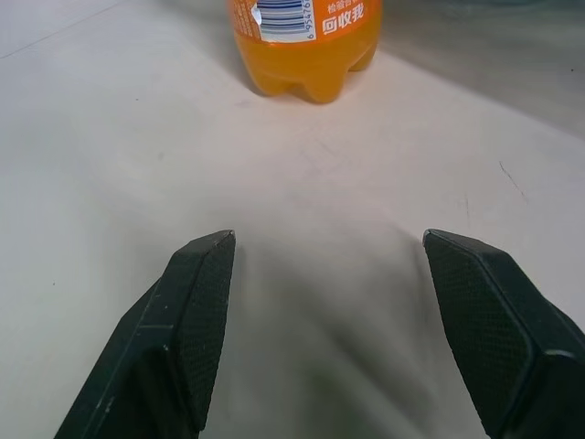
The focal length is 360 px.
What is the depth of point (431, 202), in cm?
11.5
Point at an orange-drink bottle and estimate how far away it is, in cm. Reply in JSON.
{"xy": [306, 47], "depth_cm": 12.7}
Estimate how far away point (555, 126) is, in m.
0.123
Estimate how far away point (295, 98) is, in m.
0.152
